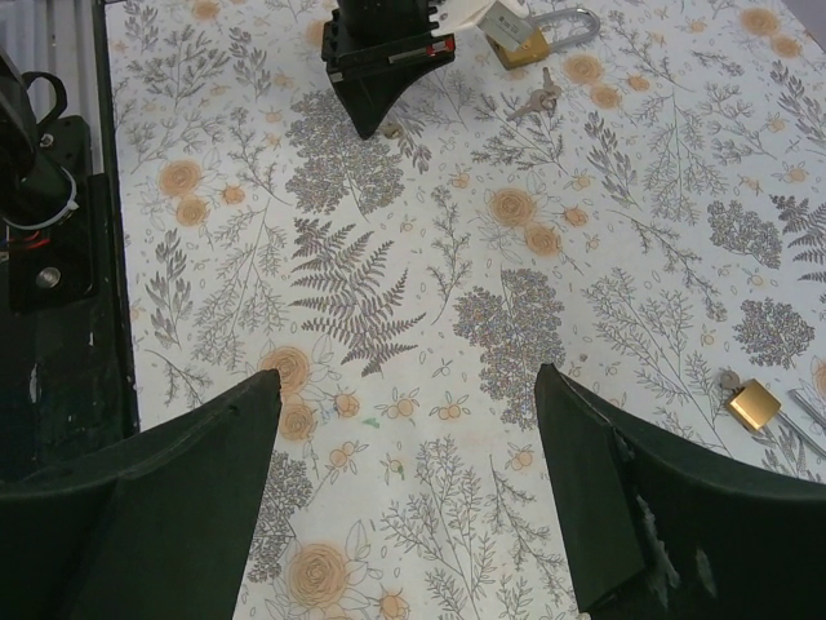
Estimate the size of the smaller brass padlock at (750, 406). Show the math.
Physical size ~ 3.1 cm
Edges: (738, 420), (767, 390)
Size in the image = sqrt((767 - 738)**2 + (420 - 390)**2) = 42 px
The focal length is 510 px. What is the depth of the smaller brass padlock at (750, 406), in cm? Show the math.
Distance = focal length * physical size / size in the image = 510 * 3.1 / 42 = 37.6 cm
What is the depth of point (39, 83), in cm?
51.4
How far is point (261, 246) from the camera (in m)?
0.434
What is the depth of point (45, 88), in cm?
51.1
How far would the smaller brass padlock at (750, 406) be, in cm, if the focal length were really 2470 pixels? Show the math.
Distance = focal length * physical size / size in the image = 2470 * 3.1 / 42 = 182.3 cm
